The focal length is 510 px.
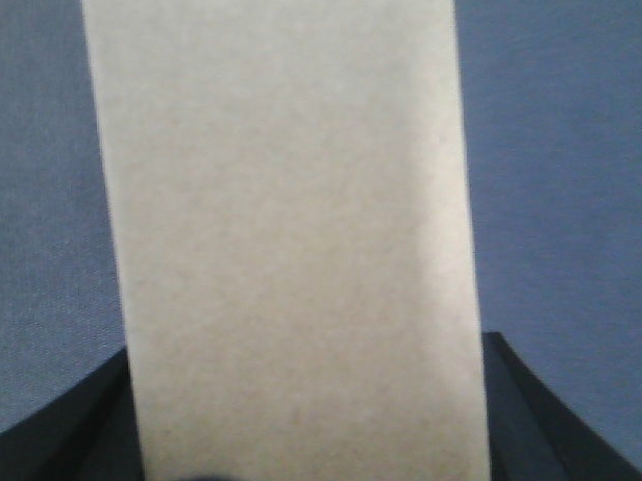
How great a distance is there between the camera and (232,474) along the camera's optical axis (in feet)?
0.247

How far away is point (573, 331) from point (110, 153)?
0.852 feet

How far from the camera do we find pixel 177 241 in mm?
74

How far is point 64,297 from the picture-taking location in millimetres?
262

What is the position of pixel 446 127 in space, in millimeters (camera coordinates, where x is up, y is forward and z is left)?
(16, 74, -18)

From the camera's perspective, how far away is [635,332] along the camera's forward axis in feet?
0.889

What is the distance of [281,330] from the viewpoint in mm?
75

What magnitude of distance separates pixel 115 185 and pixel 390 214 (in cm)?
4.0

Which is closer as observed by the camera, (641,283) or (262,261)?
(262,261)

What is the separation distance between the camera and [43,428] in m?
0.071

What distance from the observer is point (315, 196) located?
74 mm

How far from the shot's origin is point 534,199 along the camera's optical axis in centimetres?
26.7

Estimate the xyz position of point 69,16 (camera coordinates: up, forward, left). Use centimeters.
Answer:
(11.4, 25.8, 12.8)

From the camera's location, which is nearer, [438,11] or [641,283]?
[438,11]

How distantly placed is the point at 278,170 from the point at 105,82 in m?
0.027

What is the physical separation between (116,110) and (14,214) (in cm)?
22.7

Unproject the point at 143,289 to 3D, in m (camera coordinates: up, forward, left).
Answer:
(-0.007, 0.075, 0.026)

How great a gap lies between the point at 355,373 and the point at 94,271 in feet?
0.727

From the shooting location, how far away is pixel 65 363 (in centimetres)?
26.4

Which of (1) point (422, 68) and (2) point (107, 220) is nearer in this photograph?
(1) point (422, 68)
